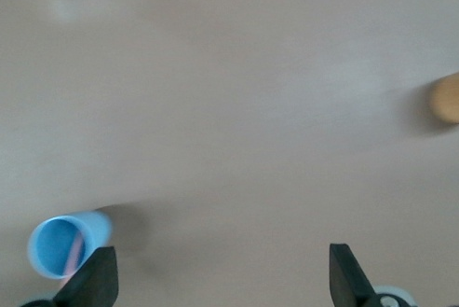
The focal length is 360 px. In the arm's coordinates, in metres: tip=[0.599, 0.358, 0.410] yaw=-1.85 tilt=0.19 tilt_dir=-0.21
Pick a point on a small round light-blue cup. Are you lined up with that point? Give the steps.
Small round light-blue cup: at (52, 239)
Going straight down, the gripper lands at: (242, 178)
Gap right in the image: about -0.265 m
Gap up in the image: about -0.078 m
Image right, in the arm's axes = (cos(yaw), sin(yaw)) = (cos(-1.85), sin(-1.85)) = (-0.276, -0.961)
Image up, in the arm's axes = (-sin(yaw), cos(yaw)) = (0.961, -0.276)
Move = gap right * image right + gap up * image up = -0.265 * (-0.276, -0.961) + (-0.078) * (0.961, -0.276) = (-0.002, 0.276) m
New position = tip + move = (0.599, 0.358) + (-0.002, 0.276) = (0.597, 0.634) m
Distance to move = sqrt((-0.002)^2 + 0.276^2) = 0.276 m
Lined up (within 0.02 m)? 0.276 >= 0.02, so no
